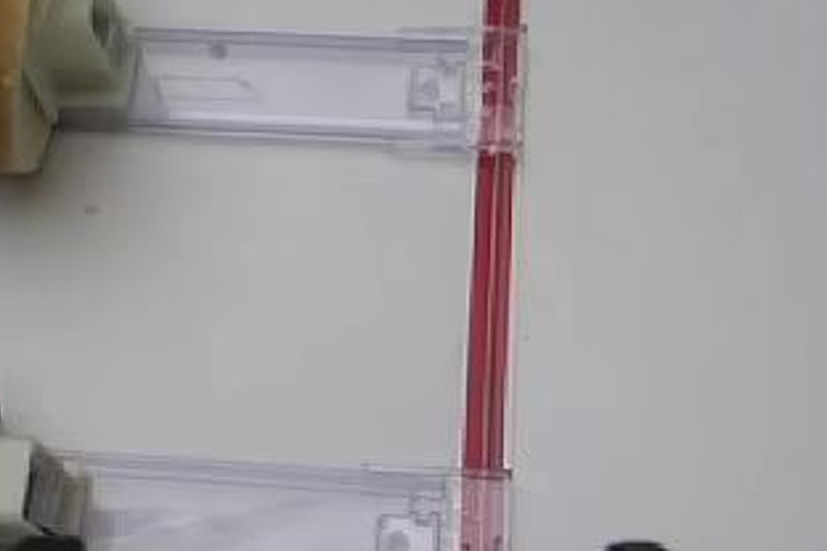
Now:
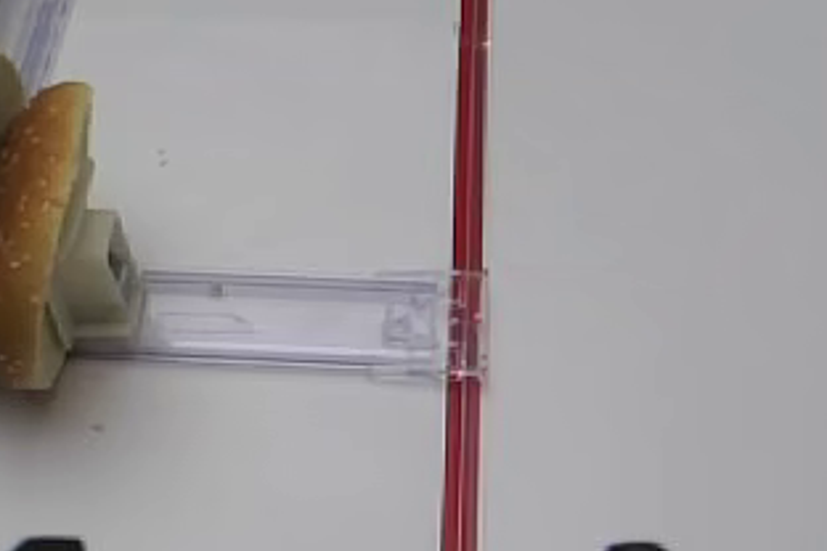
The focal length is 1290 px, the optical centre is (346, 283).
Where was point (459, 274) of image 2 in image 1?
[494, 30]
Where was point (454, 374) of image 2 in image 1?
[486, 149]
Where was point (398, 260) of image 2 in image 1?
[424, 14]
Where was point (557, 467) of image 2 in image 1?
[599, 255]
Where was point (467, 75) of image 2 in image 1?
out of view
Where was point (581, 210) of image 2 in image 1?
out of view
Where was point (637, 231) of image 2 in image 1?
out of view
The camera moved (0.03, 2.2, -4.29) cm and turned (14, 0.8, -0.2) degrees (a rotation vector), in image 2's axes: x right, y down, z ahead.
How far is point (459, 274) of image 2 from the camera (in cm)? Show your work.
In image 1: (494, 30)
Lens distortion: small
With the camera's turn undone = (494, 30) rotated by (-14, -0.8, 0.2) degrees = (474, 349)
Parallax in y = 349 − 274 = 75 px
Pixels from centre = 349 − 283 = 66 px
Depth = (focal length × move down − pixels from centre × move ahead) ÷ parallax = (1290 × 2.2 − 66 × (-4.29)) ÷ 75 = (2838 − (-283.14)) ÷ 75 = 3121.14 ÷ 75 = 41.6 cm
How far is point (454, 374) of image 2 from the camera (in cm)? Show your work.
In image 1: (486, 149)
Lens distortion: small
With the camera's turn undone = (486, 149) rotated by (-14, -0.8, 0.2) degrees = (468, 466)
Parallax in y = 466 − 374 = 92 px
Pixels from centre = 466 − 283 = 183 px
Depth = (focal length × move down − pixels from centre × move ahead) ÷ parallax = (1290 × 2.2 − 183 × (-4.29)) ÷ 92 = (2838 − (-785.07)) ÷ 92 = 3623.07 ÷ 92 = 39.4 cm
